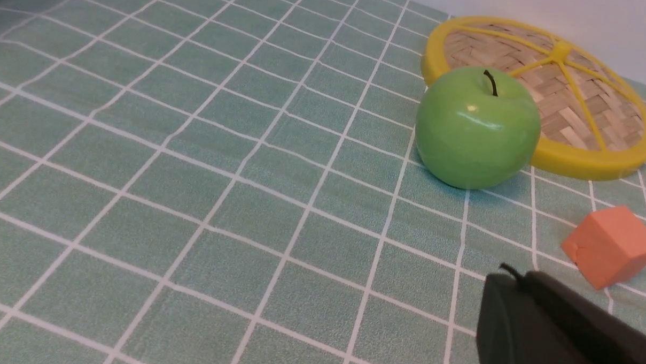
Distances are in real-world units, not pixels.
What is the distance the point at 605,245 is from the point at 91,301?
0.924 feet

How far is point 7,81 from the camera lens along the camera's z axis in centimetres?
29.7

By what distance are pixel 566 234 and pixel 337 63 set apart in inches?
8.62

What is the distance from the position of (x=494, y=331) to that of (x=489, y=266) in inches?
7.75

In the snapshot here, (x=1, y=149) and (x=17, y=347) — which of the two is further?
(x=1, y=149)

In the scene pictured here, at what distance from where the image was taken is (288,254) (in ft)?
0.847

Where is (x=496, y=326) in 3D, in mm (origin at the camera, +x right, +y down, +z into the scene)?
(37, 31, 103)

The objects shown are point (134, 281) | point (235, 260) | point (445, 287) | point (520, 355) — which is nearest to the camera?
point (520, 355)

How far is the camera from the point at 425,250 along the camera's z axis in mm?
284

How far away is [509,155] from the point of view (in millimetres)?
295

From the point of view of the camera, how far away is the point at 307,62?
39.6 cm

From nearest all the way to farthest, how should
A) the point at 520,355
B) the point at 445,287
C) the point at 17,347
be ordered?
the point at 520,355
the point at 17,347
the point at 445,287

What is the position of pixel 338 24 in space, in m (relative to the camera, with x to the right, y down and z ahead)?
(0.015, -0.147, 0.453)

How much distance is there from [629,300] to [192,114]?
302 mm

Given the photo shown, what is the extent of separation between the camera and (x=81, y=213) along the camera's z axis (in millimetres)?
245

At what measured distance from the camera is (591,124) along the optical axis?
15.27 inches

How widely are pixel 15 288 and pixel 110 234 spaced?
4.6 centimetres

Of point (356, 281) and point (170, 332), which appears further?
point (356, 281)

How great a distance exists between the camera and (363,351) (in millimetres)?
230

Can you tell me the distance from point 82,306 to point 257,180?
0.116 meters

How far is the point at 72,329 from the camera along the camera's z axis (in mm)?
205

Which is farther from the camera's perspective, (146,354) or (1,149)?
(1,149)

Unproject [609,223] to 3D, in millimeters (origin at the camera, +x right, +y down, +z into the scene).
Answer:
(174, 25, 292)
